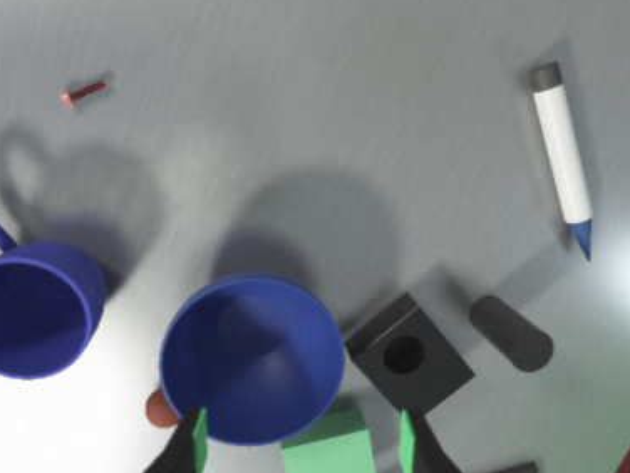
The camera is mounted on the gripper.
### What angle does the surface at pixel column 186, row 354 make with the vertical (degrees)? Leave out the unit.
32

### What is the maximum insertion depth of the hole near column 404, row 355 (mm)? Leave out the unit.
22

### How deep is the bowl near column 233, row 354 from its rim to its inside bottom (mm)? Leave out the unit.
60

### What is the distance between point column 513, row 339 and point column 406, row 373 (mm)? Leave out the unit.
80

